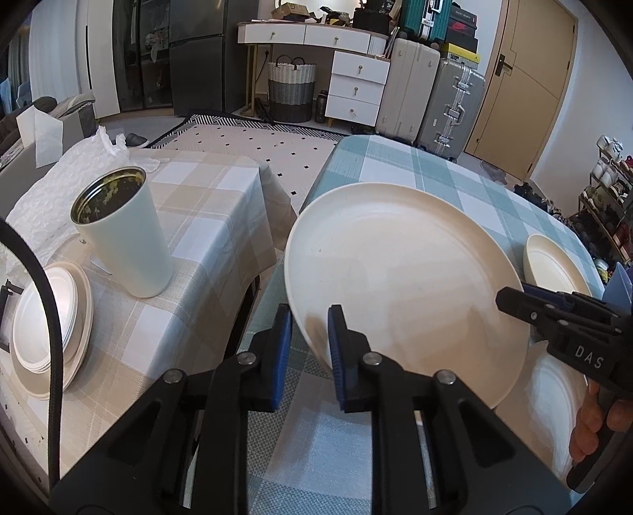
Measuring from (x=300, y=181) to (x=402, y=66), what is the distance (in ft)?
4.038

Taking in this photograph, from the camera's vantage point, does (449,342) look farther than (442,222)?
No

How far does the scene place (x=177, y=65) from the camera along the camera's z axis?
4.864ft

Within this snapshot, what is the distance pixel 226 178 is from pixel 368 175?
11.51 inches

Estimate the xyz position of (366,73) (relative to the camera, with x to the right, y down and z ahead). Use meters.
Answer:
(0.430, -1.332, 1.439)

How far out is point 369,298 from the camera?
17.5cm

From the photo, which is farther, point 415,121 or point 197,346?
point 415,121

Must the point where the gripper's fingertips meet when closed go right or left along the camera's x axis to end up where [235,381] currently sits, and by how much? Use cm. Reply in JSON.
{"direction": "left", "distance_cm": 2.2}

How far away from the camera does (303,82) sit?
5.387 ft

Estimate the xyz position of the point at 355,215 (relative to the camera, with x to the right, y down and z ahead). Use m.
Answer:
(0.041, -0.031, 0.214)

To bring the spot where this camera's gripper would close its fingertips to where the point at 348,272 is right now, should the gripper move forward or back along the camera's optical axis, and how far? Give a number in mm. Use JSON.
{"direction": "forward", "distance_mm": 53}

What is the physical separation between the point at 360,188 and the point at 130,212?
224 mm

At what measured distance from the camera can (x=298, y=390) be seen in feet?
0.462

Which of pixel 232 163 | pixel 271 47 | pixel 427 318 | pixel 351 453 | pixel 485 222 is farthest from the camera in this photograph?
pixel 271 47

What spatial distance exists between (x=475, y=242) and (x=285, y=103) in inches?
79.34

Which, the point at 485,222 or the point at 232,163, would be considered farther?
the point at 232,163

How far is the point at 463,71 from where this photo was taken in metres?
1.178

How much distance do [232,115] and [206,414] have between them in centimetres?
226.6

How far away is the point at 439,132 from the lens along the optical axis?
1623 millimetres

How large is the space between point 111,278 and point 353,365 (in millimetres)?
372

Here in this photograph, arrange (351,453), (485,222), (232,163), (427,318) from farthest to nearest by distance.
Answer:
(232,163), (485,222), (427,318), (351,453)

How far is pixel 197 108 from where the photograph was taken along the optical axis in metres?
1.806

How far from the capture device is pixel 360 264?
191mm

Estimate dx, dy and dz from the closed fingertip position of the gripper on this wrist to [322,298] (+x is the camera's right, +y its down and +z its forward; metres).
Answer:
(0.009, -0.001, 0.032)

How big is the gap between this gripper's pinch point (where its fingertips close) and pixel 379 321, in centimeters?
6.2

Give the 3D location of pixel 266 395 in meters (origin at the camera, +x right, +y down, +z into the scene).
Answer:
(-0.013, 0.044, 0.063)

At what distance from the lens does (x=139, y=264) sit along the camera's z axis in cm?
22.7
